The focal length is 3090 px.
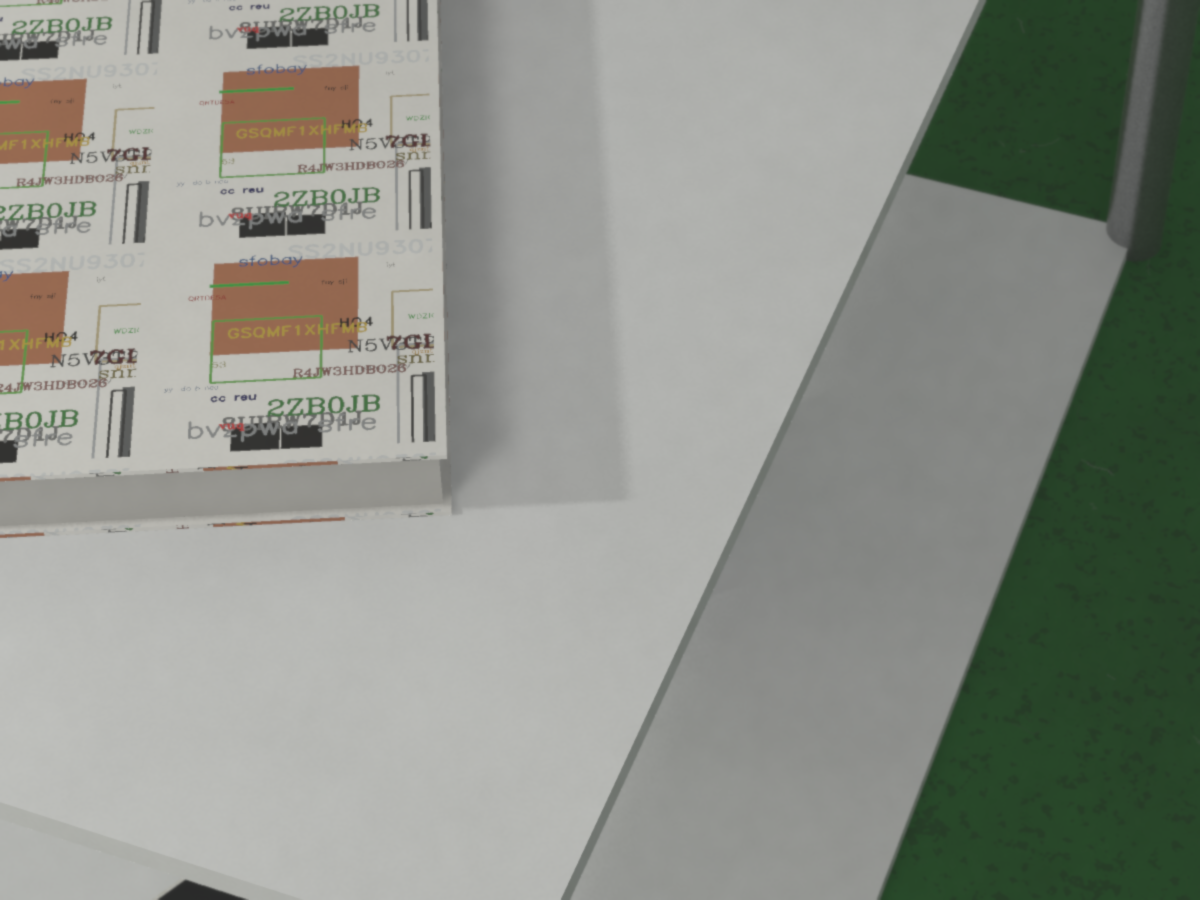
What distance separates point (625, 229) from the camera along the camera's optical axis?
24.02 inches

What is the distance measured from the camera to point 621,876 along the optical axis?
2.866ft

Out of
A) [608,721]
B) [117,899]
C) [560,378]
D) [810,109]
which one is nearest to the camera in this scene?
[608,721]

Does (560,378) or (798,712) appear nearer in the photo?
(560,378)

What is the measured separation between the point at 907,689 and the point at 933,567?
0.157ft

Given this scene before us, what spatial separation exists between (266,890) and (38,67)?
195 mm

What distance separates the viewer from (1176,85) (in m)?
0.98

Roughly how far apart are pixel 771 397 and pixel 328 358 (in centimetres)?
8.3

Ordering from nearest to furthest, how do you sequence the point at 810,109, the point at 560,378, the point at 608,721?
the point at 608,721 < the point at 560,378 < the point at 810,109

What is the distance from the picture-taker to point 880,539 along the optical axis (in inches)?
37.56

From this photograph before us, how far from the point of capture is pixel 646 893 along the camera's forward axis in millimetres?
870

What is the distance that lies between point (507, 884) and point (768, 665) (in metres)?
0.42

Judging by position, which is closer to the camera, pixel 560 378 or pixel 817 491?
pixel 560 378

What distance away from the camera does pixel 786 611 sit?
936 mm

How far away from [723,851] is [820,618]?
9.0 cm

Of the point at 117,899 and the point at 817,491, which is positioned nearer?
the point at 117,899

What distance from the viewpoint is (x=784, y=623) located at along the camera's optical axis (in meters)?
0.93

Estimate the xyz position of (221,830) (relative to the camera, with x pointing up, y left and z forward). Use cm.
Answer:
(-6.4, 6.3, 51.7)

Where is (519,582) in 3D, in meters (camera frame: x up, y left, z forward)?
(-0.024, 0.014, 0.551)

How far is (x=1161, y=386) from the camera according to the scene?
3.286ft

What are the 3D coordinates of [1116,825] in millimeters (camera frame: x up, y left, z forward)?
(-108, -148, 888)

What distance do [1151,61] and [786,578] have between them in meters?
0.20

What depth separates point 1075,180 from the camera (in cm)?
106.7
